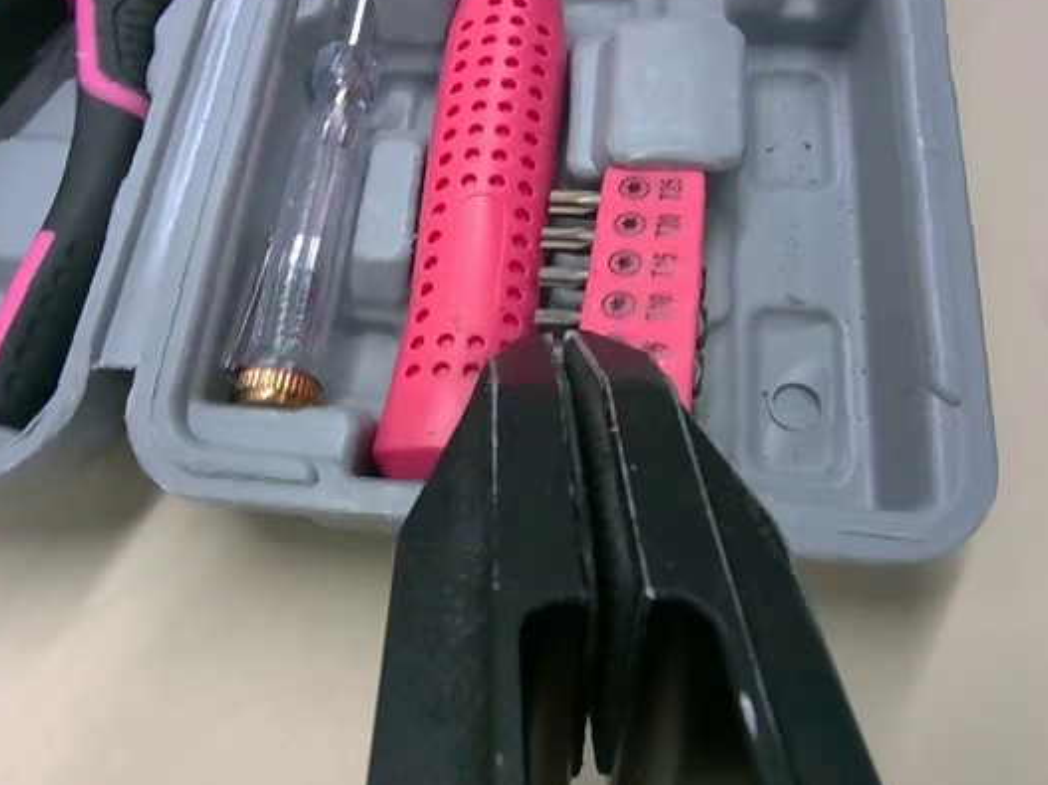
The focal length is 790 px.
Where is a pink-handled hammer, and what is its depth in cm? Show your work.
Location: (478, 205)
Opposite edges: (422, 198), (546, 220)
Size in the image = √((546 - 422)² + (220 - 198)²) = 126 px
Actual size ≈ 2.0 cm
Distance from the camera = focal length · actual size / size in the image = 790 · 2.0 / 126 = 12.5 cm
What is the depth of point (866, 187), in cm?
13.0
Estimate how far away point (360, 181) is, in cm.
13.4
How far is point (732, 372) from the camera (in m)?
0.13
